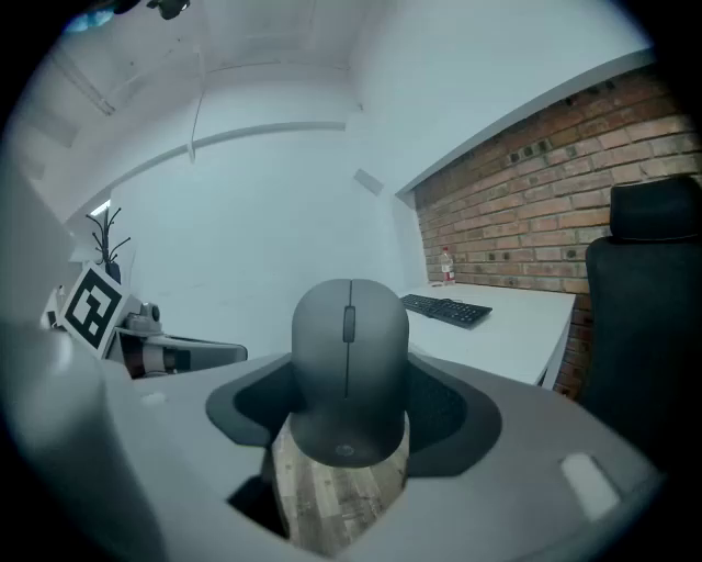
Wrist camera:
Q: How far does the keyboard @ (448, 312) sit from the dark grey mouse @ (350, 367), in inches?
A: Just about 21 in.
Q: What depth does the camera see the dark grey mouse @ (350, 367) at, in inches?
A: 3 in.
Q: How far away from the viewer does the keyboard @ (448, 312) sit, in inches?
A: Close to 20 in.
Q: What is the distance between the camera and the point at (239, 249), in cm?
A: Maybe 91 cm.
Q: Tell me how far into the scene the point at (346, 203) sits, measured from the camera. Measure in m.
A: 1.12 m or so.
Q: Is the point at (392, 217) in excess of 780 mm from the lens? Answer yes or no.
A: Yes
